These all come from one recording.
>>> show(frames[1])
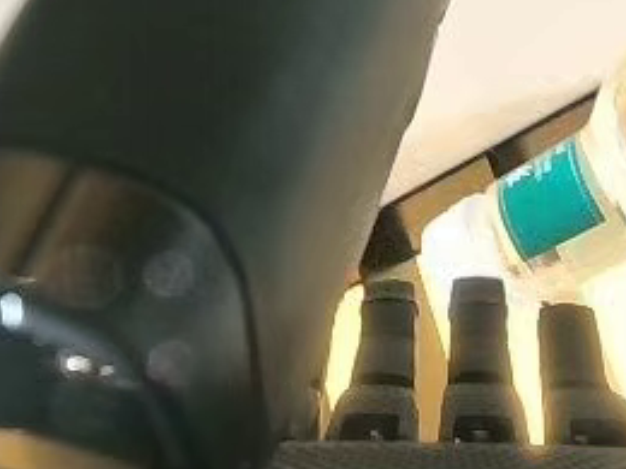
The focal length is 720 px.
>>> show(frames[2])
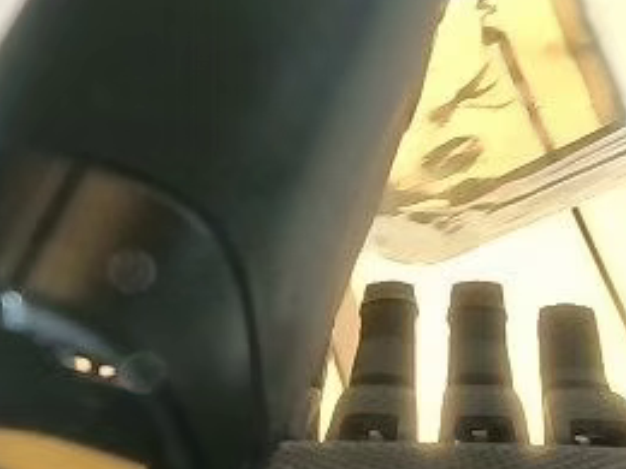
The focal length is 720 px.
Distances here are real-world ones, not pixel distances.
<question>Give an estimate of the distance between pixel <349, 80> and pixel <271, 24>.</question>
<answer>0.01m</answer>
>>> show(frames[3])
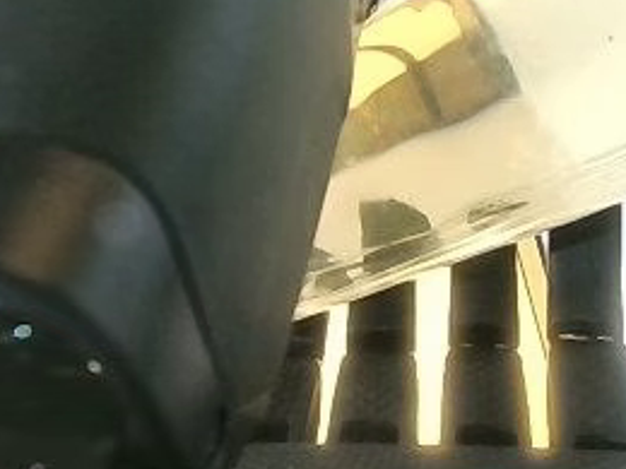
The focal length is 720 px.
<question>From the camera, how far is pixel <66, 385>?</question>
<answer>0.05m</answer>
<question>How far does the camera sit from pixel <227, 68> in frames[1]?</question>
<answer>0.06m</answer>
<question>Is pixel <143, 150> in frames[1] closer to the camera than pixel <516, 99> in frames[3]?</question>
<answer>Yes</answer>
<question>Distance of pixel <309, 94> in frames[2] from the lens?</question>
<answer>0.06m</answer>
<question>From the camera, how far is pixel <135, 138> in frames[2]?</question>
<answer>0.06m</answer>
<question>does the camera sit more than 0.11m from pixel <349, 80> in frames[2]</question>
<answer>No</answer>
